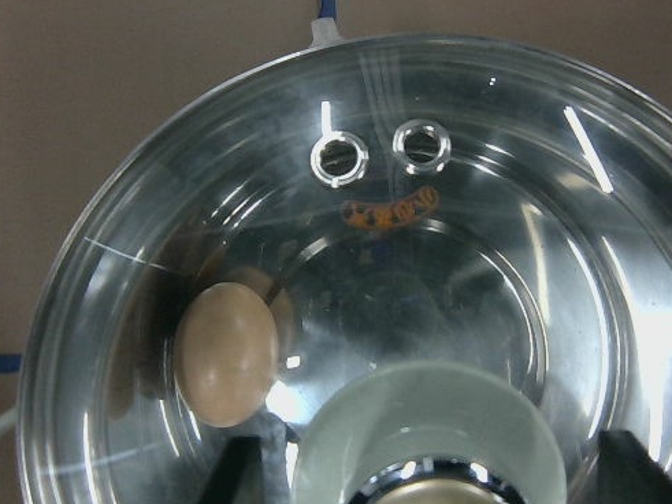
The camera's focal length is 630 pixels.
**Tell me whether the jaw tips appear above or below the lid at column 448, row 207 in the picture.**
In the picture, the jaw tips are below the lid at column 448, row 207.

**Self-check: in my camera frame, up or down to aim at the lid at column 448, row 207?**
In the picture, up.

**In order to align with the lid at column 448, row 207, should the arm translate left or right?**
Right, I think.

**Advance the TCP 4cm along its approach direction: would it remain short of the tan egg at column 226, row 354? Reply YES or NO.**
YES

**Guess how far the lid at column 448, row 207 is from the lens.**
Maybe 26.9cm.

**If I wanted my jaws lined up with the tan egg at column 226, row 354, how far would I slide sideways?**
Roughly 7.3cm to the left for the tan egg at column 226, row 354.

